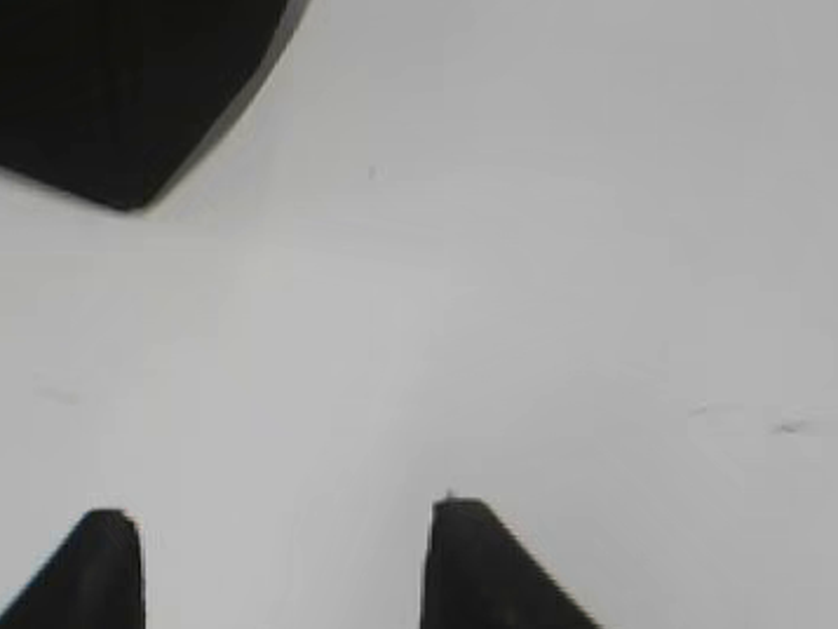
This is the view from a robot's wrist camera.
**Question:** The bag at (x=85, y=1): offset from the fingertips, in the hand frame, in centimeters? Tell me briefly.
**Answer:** Looks like 5.7 cm left, 2.6 cm up and 27.0 cm forward.

